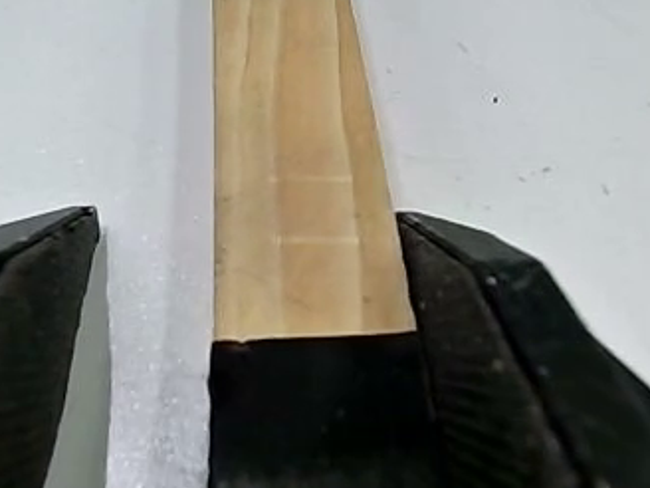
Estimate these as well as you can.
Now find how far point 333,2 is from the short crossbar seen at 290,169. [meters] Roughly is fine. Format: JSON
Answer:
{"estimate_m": 0.04}
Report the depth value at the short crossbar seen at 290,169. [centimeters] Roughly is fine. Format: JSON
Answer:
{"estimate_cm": 10}
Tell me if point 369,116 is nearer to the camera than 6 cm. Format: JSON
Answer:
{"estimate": false}
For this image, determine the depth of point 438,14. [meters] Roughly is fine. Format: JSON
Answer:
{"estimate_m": 0.13}
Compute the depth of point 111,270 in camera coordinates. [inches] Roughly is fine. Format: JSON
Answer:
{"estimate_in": 4}
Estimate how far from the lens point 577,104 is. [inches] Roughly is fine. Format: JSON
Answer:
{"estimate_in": 5}
